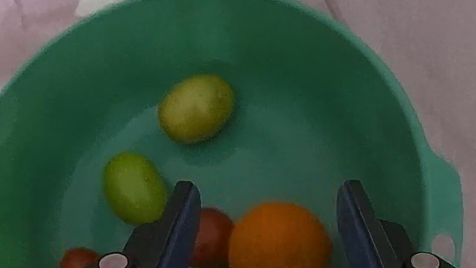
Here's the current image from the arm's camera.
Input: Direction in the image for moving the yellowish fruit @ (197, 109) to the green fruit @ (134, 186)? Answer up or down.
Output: Down
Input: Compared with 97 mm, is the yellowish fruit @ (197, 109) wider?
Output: No
